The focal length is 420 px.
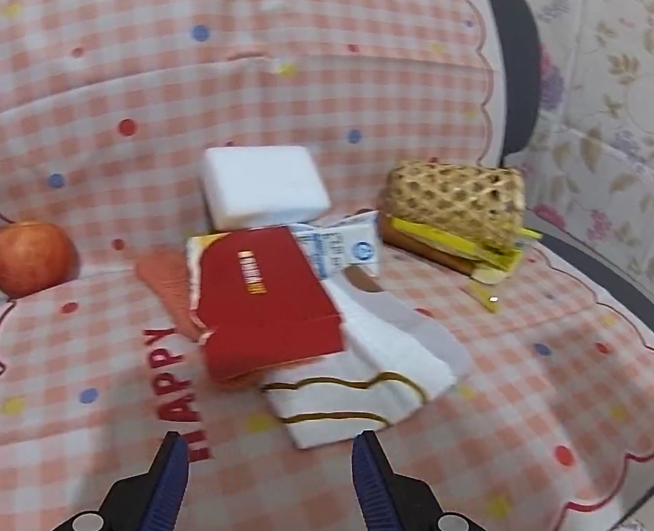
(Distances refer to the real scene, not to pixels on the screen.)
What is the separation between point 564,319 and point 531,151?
1.590ft

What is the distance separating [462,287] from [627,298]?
0.727 ft

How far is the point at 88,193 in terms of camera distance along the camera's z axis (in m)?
0.323

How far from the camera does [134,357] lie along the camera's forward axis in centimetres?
23.4

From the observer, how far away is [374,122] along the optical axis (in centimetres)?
41.8

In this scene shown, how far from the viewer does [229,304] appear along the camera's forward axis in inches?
9.12

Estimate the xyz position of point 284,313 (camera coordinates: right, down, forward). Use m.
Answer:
(-0.023, 0.026, 0.227)

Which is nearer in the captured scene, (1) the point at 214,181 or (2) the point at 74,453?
(2) the point at 74,453

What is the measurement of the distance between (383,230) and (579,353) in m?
0.212

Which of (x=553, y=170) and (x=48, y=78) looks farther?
(x=553, y=170)

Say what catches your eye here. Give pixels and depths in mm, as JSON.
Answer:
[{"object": "apple", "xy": [27, 266], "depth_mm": 274}, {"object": "red carton", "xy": [270, 309], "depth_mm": 229}, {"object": "white foam block", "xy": [264, 183], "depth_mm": 340}, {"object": "checked cloth", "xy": [401, 78], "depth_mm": 409}]

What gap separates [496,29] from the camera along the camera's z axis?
0.441 m

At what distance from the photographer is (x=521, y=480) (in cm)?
18.7

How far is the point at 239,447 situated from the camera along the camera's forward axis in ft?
0.602

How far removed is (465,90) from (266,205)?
28.8cm

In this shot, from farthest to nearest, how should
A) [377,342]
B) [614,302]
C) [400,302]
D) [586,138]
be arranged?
[586,138]
[614,302]
[400,302]
[377,342]

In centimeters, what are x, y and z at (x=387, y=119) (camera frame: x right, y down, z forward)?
(6.6, -15.4, 42.4)

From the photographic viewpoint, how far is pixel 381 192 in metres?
0.468
